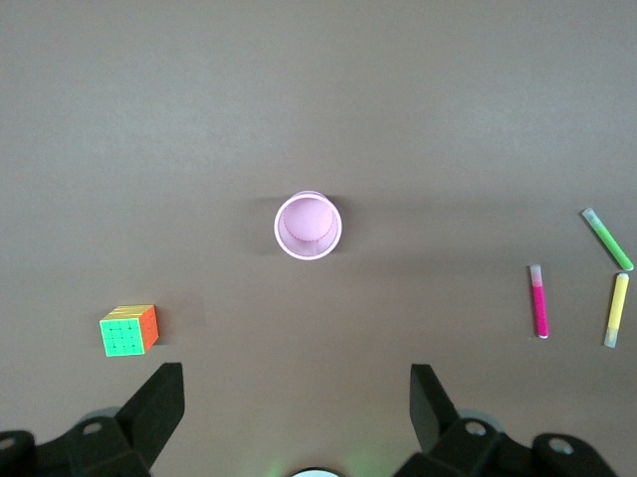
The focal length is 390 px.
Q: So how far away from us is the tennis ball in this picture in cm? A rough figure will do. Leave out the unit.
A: tennis ball not found
